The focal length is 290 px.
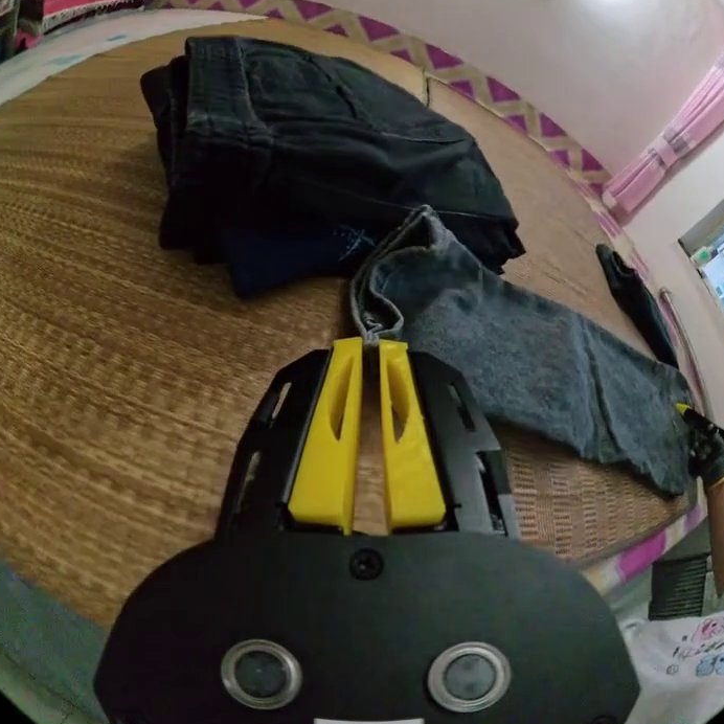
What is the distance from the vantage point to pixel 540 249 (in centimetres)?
48.0

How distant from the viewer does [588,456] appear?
290 millimetres

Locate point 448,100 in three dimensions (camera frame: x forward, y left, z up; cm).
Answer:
(89.7, -35.3, 109.5)

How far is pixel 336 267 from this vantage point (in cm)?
23.3

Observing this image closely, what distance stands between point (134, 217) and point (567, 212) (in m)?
1.074

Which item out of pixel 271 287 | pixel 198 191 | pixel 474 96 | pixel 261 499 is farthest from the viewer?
pixel 474 96

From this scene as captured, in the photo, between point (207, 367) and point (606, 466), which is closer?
point (207, 367)

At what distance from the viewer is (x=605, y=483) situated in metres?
0.287

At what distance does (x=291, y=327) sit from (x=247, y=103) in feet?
0.565

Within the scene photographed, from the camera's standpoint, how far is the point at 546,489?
247mm

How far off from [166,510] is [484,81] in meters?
2.123

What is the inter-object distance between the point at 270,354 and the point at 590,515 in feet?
1.265

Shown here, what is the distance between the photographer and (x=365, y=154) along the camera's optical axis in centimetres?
16.9

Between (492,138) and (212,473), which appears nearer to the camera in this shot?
(212,473)

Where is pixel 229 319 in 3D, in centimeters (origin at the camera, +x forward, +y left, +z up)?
(19.3, 9.3, 2.8)

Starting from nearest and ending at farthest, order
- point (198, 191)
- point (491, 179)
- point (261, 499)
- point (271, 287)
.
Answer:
point (261, 499) → point (198, 191) → point (271, 287) → point (491, 179)

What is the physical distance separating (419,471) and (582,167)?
245.0 cm

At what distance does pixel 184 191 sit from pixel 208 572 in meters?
0.177

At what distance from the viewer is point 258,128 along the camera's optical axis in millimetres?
128

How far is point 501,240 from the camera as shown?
310 millimetres

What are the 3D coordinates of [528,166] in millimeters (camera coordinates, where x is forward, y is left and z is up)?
(812, -605, 703)

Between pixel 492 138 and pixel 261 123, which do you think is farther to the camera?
pixel 492 138

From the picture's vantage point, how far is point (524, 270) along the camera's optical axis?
40.9cm
